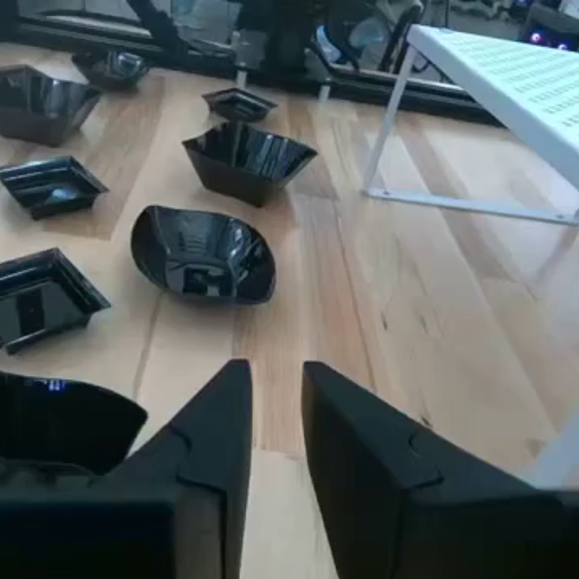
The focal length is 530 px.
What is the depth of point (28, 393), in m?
0.209
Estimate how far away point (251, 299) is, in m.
0.302
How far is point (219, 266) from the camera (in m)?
0.319
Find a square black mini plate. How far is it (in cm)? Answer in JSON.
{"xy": [53, 187], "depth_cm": 37.9}
